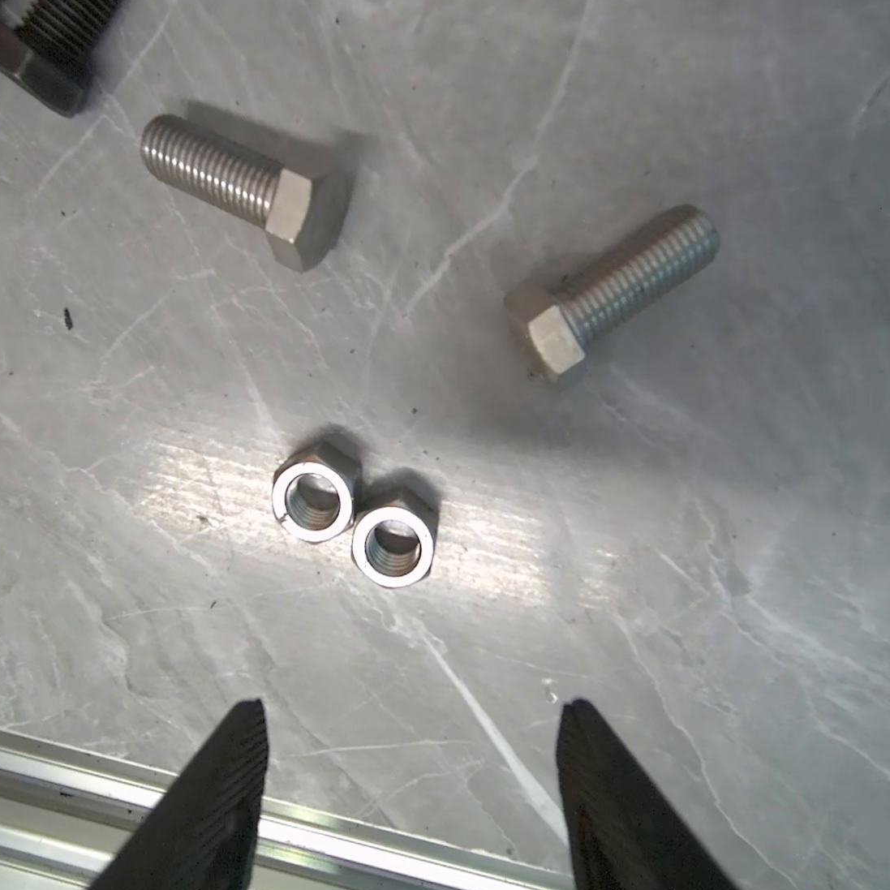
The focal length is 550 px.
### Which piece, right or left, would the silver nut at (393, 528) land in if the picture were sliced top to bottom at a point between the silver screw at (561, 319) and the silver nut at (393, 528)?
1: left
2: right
1

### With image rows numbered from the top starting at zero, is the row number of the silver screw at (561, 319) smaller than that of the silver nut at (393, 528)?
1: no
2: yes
2

